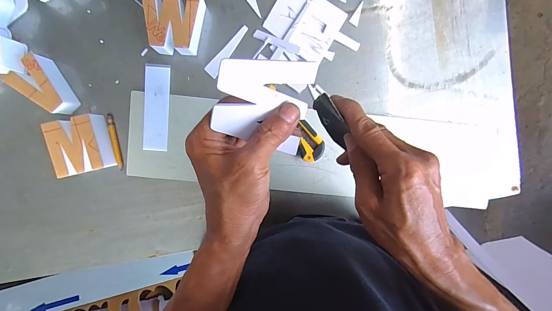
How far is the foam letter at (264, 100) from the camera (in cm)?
23.7
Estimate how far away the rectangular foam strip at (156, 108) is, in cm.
45.2
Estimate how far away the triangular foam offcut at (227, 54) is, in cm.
44.8
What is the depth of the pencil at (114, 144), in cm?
45.4
